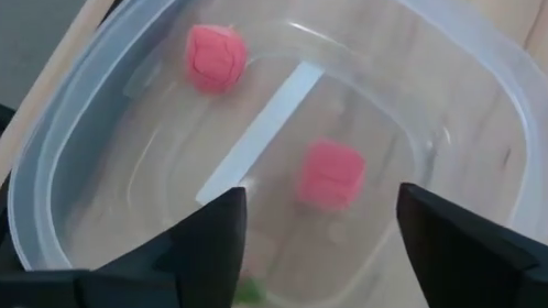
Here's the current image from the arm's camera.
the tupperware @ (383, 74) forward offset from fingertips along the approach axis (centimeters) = 8
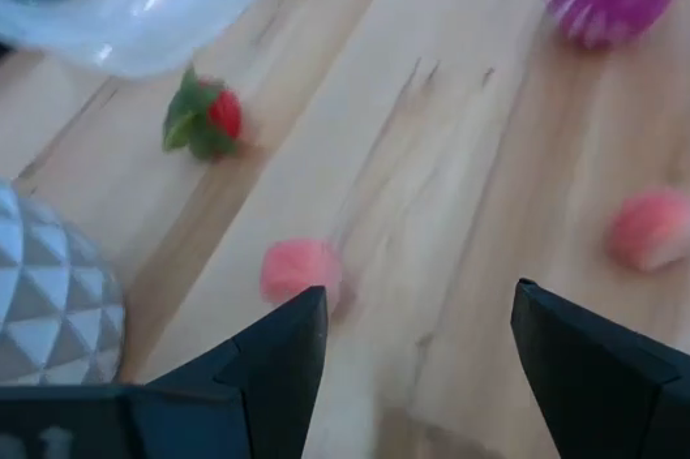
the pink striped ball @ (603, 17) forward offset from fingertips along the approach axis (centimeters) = 11
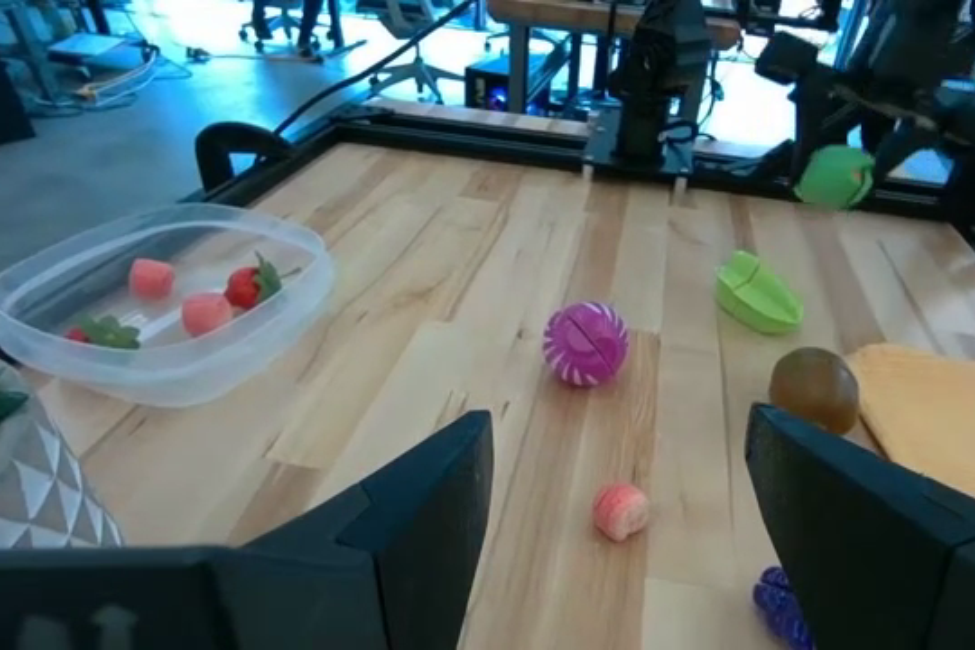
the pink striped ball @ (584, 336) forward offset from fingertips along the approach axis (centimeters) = 25
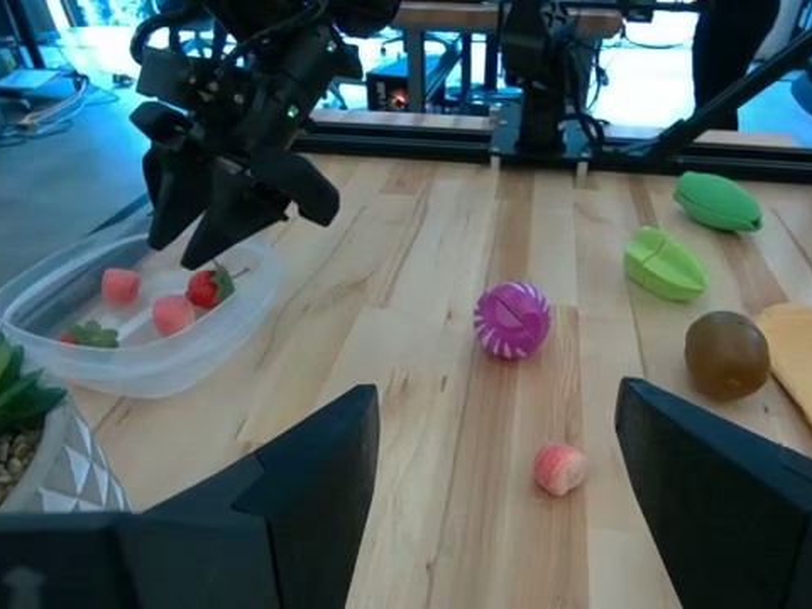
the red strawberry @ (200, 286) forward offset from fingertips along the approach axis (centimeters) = 30
